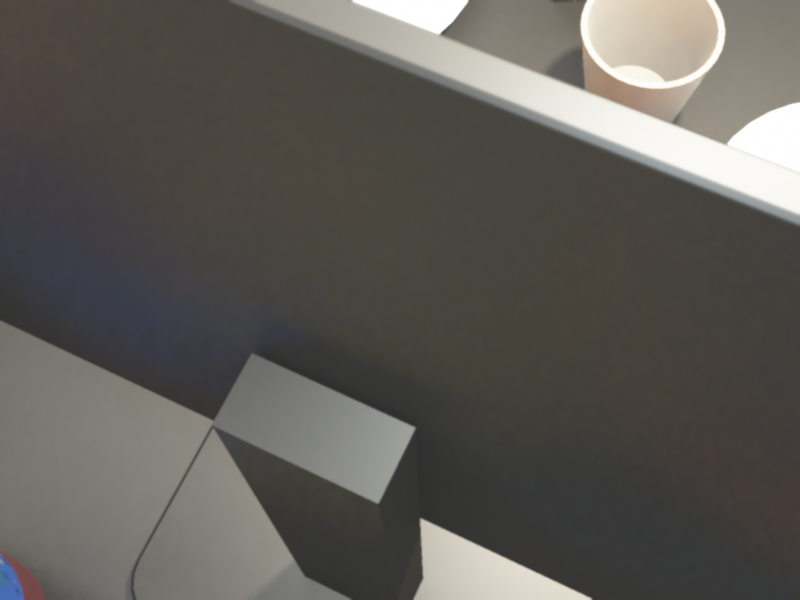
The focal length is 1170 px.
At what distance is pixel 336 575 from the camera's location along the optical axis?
0.53m

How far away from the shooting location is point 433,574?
1.953ft

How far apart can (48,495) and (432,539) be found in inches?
8.14

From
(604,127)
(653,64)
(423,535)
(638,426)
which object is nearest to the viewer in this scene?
(604,127)

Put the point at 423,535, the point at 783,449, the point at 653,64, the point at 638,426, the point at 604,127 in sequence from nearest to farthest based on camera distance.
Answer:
the point at 604,127 < the point at 783,449 < the point at 638,426 < the point at 423,535 < the point at 653,64

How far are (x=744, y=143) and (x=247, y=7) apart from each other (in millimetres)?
547

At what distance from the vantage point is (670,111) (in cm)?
66.3

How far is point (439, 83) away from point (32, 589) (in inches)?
19.23

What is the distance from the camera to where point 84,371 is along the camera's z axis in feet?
2.14

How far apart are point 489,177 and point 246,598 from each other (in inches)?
17.53

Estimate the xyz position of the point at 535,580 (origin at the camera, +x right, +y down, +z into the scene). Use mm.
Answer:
(68, 142, 593)

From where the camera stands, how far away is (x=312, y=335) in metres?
0.32

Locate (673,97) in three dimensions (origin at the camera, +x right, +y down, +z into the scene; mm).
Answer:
(149, -111, 641)

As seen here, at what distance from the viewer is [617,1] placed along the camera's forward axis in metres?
0.67

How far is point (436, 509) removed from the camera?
0.44 m

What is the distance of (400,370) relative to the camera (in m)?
0.31

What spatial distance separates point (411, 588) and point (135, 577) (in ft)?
0.48

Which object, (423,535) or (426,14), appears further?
(426,14)

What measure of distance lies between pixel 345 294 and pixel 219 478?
365 millimetres

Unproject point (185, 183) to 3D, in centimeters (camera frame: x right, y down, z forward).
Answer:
(-4.7, -2.6, 25.9)

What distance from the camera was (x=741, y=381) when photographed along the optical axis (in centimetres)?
21.8

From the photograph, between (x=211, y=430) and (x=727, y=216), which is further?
(x=211, y=430)
